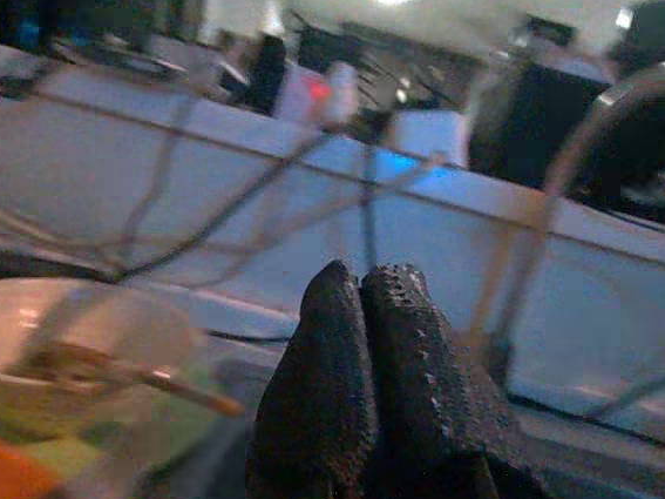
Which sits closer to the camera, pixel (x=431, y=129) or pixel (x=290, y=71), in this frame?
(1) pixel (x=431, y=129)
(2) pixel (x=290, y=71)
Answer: 1
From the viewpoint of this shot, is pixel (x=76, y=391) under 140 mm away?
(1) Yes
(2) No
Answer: 2
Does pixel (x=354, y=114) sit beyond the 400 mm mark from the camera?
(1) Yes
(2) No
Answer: 1
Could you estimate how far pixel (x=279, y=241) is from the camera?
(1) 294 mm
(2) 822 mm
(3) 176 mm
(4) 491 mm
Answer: 4
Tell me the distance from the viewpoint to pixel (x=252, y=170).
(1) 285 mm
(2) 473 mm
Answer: 2
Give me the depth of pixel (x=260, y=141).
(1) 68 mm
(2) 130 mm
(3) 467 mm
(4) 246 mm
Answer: 3
